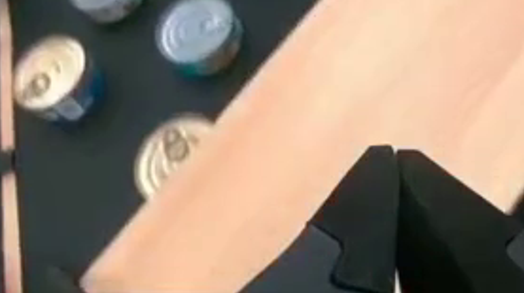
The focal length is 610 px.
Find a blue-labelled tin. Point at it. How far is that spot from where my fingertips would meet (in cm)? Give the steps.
Where the fingertips would meet: pixel (400, 170), depth ≈ 10.9 cm
Blue-labelled tin: pixel (201, 25), depth ≈ 63.1 cm
Forward = object depth - fingertip depth = 63.1 - 10.9 = 52.2 cm
Right of the fingertips ≈ -15.4 cm
Down from the fingertips ≈ -6.0 cm
Distance = √(forward² + right² + down²) = √(52.2² + (-15.4)² + (-6.0)²) = 54.8 cm
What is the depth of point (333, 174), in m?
0.386
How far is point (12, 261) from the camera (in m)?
0.584
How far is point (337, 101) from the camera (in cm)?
41.3
